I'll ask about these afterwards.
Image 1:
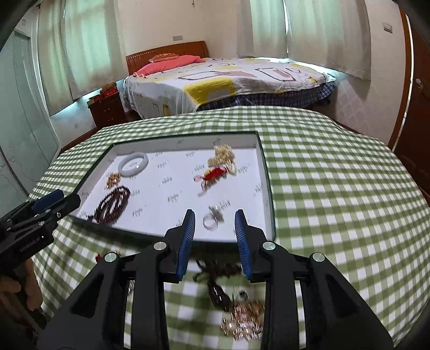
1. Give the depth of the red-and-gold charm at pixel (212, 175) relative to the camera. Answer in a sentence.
Measured from the camera, the red-and-gold charm at pixel (212, 175) is 25.3 cm away.
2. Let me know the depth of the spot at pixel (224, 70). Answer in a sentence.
The z-distance from the camera to the spot at pixel (224, 70) is 88.0 cm.
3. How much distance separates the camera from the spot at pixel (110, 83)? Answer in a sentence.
Seen from the camera, the spot at pixel (110, 83) lies at a depth of 166.7 cm.
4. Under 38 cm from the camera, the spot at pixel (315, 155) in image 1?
yes
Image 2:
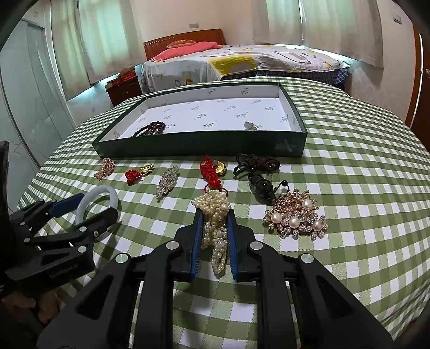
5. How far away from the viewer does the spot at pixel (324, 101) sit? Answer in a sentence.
Looking through the camera, the spot at pixel (324, 101) is about 30.5 cm away.
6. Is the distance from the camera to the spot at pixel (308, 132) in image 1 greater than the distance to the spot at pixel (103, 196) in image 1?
yes
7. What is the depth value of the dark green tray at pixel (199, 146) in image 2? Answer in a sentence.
From the look of it, the dark green tray at pixel (199, 146) in image 2 is 20.0 cm from the camera.
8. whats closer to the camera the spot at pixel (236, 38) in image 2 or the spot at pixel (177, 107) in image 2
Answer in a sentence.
Depth-wise, of the spot at pixel (236, 38) in image 2 and the spot at pixel (177, 107) in image 2, the nearer is the spot at pixel (177, 107) in image 2.
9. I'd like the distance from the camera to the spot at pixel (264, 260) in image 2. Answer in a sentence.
The distance from the camera to the spot at pixel (264, 260) in image 2 is 6.5 cm.
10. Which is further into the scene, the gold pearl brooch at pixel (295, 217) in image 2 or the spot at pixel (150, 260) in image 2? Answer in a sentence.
Between the gold pearl brooch at pixel (295, 217) in image 2 and the spot at pixel (150, 260) in image 2, the object deeper in the scene is the gold pearl brooch at pixel (295, 217) in image 2.
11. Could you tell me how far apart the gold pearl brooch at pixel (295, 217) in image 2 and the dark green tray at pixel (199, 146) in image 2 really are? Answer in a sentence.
Taking depth into account, the gold pearl brooch at pixel (295, 217) in image 2 and the dark green tray at pixel (199, 146) in image 2 are 13.5 cm apart.
